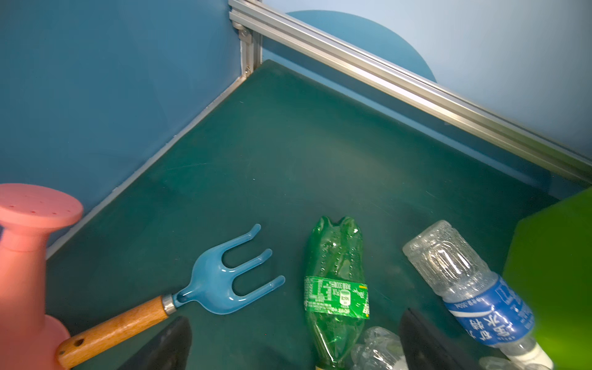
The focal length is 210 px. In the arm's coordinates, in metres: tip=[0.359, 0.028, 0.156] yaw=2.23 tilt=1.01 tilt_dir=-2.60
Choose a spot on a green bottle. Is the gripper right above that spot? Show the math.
Green bottle: pixel (336, 289)
Going straight down, the gripper lands at: (264, 329)
Gap right in the image: about 0.067 m
Gap up in the image: about 0.032 m
Image right, in the arm's axes = (cos(yaw), sin(yaw)) = (cos(2.23), sin(2.23)) = (-0.612, 0.790)
Image up, in the arm's axes = (-sin(yaw), cos(yaw)) = (-0.790, -0.612)
Move = gap right * image right + gap up * image up = 0.067 * (-0.612, 0.790) + 0.032 * (-0.790, -0.612) = (-0.066, 0.033) m
New position = tip + move = (0.359, 0.028) + (-0.066, 0.033) = (0.293, 0.061) m
Distance to move = sqrt((-0.066)^2 + 0.033^2) = 0.074 m
Lined up (within 0.02 m)? 0.074 >= 0.02, so no
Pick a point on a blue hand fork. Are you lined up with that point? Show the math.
Blue hand fork: pixel (208, 289)
Going straight down, the gripper lands at: (264, 329)
Gap right in the image: about -0.061 m
Gap up in the image: about 0.035 m
Image right, in the arm's axes = (cos(yaw), sin(yaw)) = (cos(2.23), sin(2.23)) = (-0.612, 0.790)
Image up, in the arm's axes = (-sin(yaw), cos(yaw)) = (-0.790, -0.612)
Move = gap right * image right + gap up * image up = -0.061 * (-0.612, 0.790) + 0.035 * (-0.790, -0.612) = (0.010, -0.070) m
New position = tip + move = (0.359, 0.028) + (0.010, -0.070) = (0.369, -0.042) m
Distance to move = sqrt(0.010^2 + (-0.070)^2) = 0.071 m
Lined up (within 0.02 m)? 0.071 >= 0.02, so no
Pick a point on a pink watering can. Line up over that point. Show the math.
Pink watering can: pixel (50, 207)
Going straight down, the gripper lands at: (264, 329)
Gap right in the image: about -0.149 m
Gap up in the image: about 0.064 m
Image right, in the arm's axes = (cos(yaw), sin(yaw)) = (cos(2.23), sin(2.23)) = (-0.612, 0.790)
Image up, in the arm's axes = (-sin(yaw), cos(yaw)) = (-0.790, -0.612)
Move = gap right * image right + gap up * image up = -0.149 * (-0.612, 0.790) + 0.064 * (-0.790, -0.612) = (0.041, -0.157) m
New position = tip + move = (0.359, 0.028) + (0.041, -0.157) = (0.400, -0.129) m
Distance to move = sqrt(0.041^2 + (-0.157)^2) = 0.162 m
Lined up already (within 0.02 m)? 0.162 >= 0.02, so no
